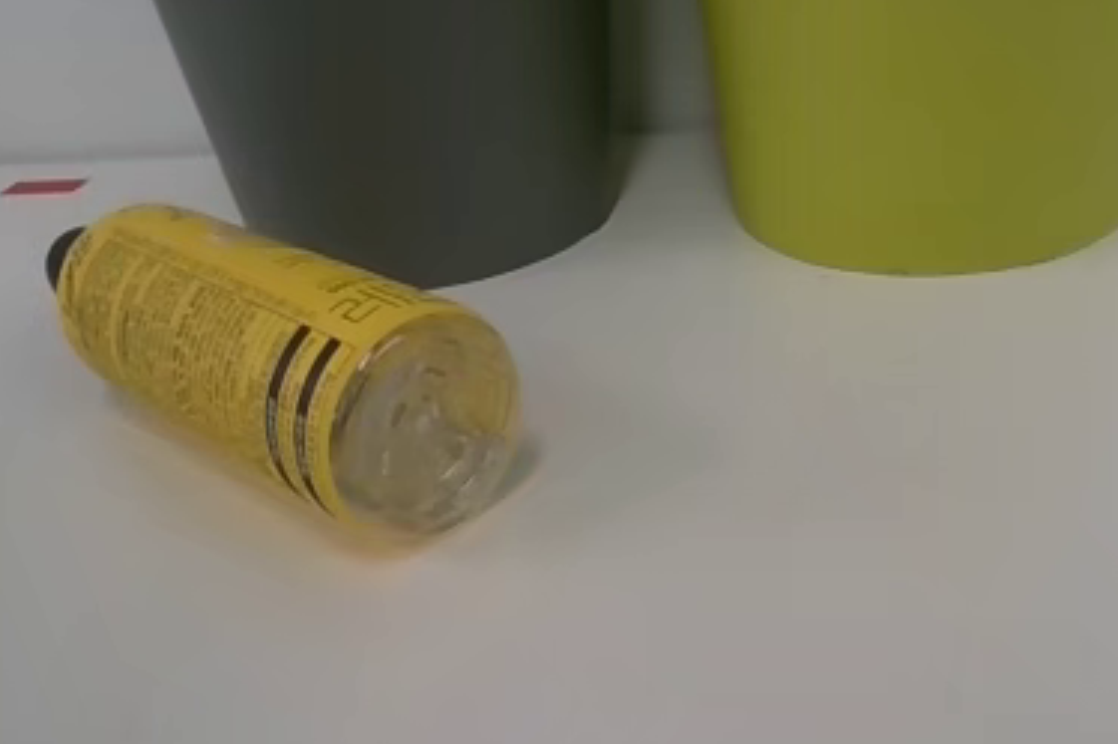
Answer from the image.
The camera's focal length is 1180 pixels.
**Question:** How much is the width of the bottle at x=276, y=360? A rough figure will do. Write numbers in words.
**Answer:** six centimetres

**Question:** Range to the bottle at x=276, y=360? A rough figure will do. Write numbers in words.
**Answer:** twenty-nine centimetres

